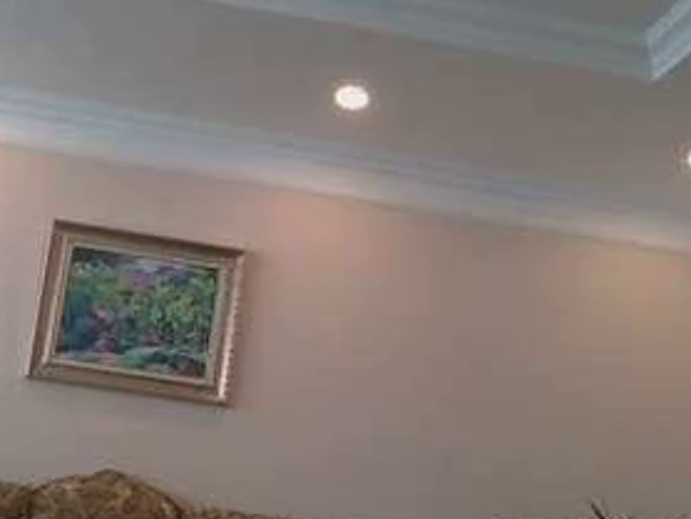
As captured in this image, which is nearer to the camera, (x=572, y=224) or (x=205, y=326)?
(x=205, y=326)

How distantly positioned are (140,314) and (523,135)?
1.650 metres

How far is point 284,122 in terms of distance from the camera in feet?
13.114

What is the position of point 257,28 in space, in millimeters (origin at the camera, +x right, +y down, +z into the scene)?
(-299, -767, 3284)

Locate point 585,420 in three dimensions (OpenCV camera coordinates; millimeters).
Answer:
(975, 670, 4118)

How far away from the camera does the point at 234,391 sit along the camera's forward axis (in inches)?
149.49

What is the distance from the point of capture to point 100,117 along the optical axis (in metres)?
3.927

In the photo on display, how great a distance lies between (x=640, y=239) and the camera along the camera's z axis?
4.415 metres

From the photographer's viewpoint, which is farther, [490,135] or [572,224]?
[572,224]

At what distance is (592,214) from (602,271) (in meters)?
0.255

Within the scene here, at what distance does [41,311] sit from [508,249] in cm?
196.0

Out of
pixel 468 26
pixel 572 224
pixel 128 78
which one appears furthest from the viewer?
pixel 572 224

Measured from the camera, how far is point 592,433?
411.1cm

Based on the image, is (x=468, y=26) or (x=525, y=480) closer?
(x=468, y=26)

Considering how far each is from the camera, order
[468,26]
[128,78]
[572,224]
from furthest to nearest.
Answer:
1. [572,224]
2. [128,78]
3. [468,26]

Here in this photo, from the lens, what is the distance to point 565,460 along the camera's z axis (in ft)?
13.279

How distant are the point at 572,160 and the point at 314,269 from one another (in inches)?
44.61

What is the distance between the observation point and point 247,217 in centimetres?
400.7

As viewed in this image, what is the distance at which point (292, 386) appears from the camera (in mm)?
3860

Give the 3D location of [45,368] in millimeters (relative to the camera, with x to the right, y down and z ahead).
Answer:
(-1152, 421, 3632)

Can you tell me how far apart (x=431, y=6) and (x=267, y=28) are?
53.7 centimetres

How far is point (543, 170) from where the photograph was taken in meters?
4.249

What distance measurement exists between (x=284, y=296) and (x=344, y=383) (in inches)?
16.71
